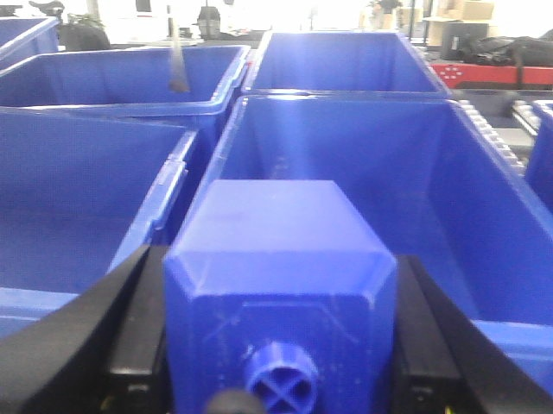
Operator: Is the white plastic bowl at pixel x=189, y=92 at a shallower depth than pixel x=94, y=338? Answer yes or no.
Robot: Not visible
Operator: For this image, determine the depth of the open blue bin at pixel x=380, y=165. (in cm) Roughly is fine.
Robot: 71
